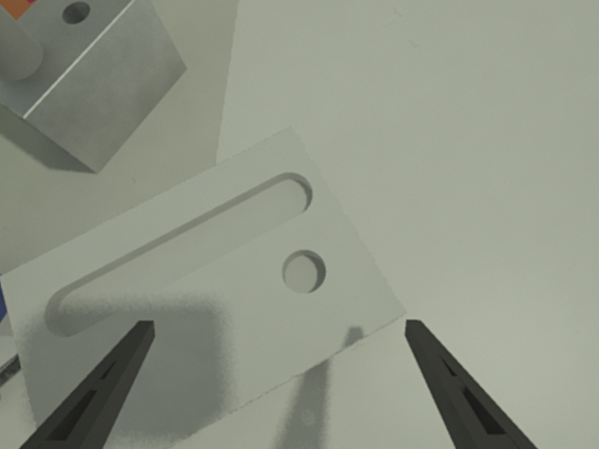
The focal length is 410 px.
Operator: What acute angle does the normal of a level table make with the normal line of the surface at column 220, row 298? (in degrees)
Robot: 0
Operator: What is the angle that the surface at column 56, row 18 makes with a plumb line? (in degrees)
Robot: 89
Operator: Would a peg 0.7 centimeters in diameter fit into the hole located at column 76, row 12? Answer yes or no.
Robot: yes
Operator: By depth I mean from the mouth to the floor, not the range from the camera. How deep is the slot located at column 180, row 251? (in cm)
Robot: 0.7
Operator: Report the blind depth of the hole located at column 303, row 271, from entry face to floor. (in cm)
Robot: 0.9
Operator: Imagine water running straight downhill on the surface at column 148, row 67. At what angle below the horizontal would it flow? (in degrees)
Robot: 90
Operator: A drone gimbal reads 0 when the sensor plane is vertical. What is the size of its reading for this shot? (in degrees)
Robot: 72
